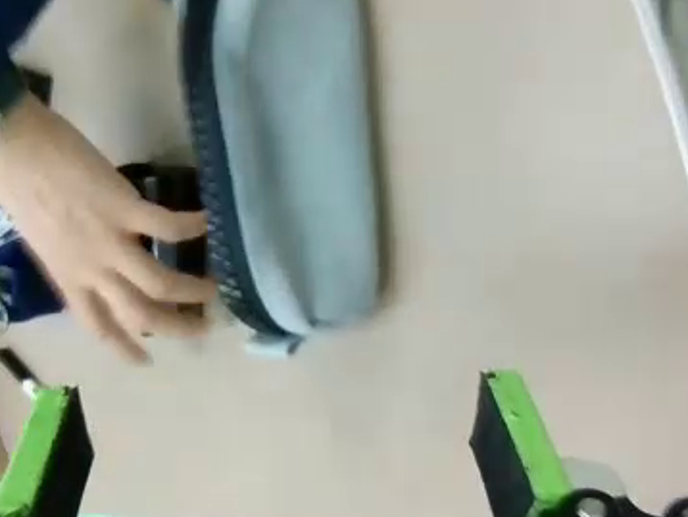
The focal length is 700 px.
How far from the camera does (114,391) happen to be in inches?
21.79

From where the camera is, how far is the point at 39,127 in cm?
35.8

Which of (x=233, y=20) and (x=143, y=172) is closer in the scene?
(x=233, y=20)

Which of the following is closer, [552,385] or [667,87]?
[667,87]

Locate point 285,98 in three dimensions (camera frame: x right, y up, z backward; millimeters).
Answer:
(-28, 78, -335)

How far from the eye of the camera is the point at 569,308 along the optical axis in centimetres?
34.4

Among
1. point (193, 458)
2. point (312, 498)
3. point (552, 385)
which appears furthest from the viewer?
point (193, 458)

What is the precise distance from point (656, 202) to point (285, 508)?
0.321 m

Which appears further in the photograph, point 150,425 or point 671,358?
point 150,425

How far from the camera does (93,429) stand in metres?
0.583

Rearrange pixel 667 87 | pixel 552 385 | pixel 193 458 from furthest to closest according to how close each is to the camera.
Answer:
pixel 193 458
pixel 552 385
pixel 667 87

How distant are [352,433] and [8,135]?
272mm

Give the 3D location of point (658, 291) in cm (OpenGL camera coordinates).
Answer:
(15.4, -1.7, -31.9)

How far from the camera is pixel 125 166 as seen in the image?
46.3 cm

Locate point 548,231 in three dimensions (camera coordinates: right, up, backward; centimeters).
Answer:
(10.3, 1.3, -34.3)

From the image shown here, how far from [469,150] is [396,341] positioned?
11.7 cm

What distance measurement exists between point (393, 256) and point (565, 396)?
0.123 metres

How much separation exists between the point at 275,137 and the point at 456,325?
0.465 feet

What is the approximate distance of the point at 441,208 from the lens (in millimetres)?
370

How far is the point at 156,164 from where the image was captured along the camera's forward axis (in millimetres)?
464

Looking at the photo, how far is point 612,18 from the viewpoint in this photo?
0.997 feet

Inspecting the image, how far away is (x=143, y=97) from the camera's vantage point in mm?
468

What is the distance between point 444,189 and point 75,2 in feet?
1.074
